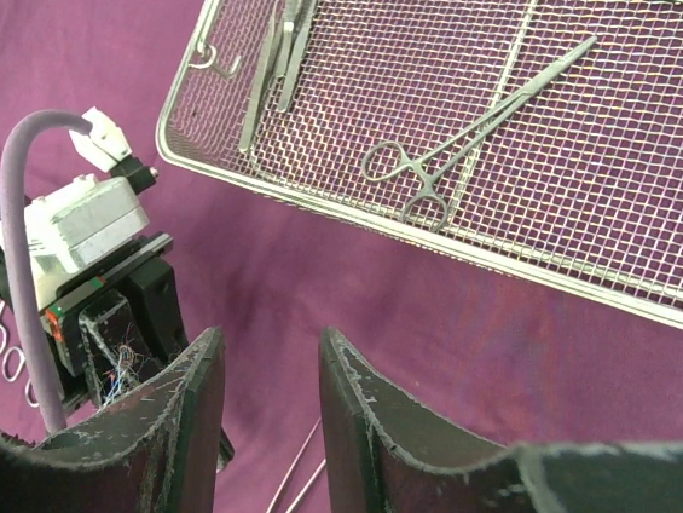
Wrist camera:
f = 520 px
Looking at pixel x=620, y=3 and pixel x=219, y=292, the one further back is pixel x=219, y=292.
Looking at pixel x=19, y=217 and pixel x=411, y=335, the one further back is pixel x=411, y=335.
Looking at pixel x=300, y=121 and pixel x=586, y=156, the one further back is pixel x=300, y=121.
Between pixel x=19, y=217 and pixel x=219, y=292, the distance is 7 inches.
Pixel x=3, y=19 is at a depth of 22 inches.
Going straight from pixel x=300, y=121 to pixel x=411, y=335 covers 6 inches.
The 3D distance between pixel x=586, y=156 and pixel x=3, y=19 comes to 24 inches.
